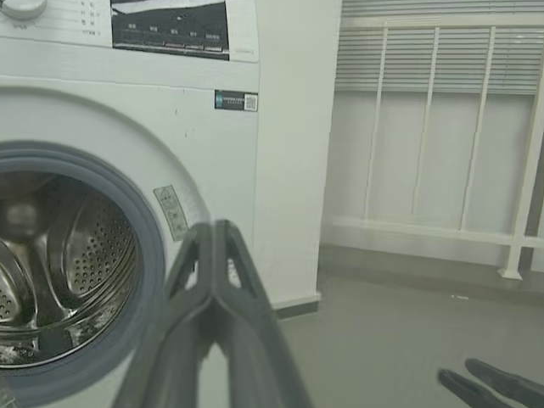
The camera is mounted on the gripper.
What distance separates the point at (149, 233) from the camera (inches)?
I'd say 21.6 inches.

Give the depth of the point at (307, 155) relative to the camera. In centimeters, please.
Around 142.1 centimeters.

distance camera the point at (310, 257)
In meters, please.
1.538 meters from the camera.

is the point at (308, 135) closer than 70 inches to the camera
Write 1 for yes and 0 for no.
1

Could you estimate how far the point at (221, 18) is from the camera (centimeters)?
55.2 centimeters from the camera.

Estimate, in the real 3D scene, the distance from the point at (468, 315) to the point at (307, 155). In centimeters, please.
Around 88.6 centimeters.

